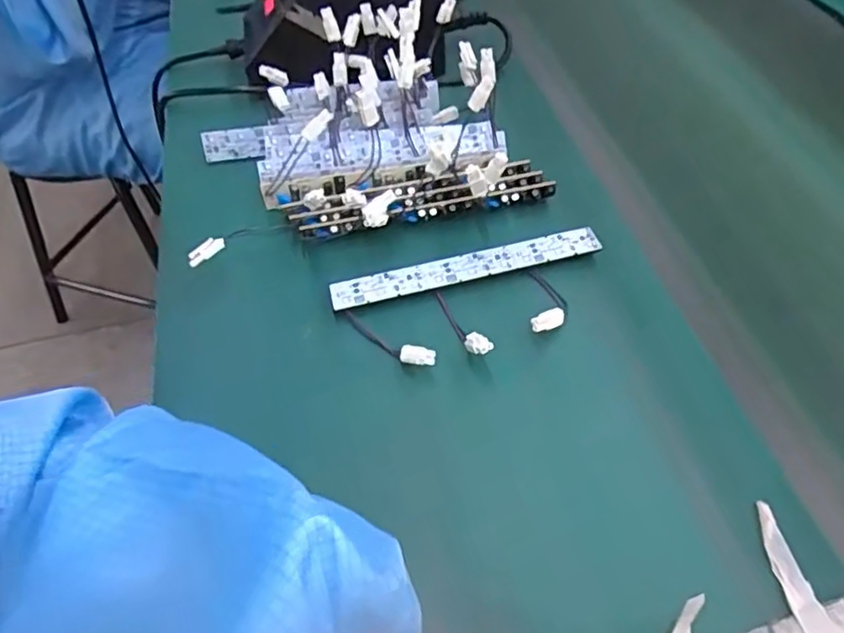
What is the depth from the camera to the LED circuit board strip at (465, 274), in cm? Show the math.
Edges: (331, 299), (597, 238)
Actual span across the view ≈ 19.1 cm
Span in the image = √((597 − 331)² + (299 − 238)²) = 273 px
Focal length ≈ 650 px
Depth = focal length × actual span ÷ span in the image = 650 × 19.1 ÷ 273 = 45.5 cm
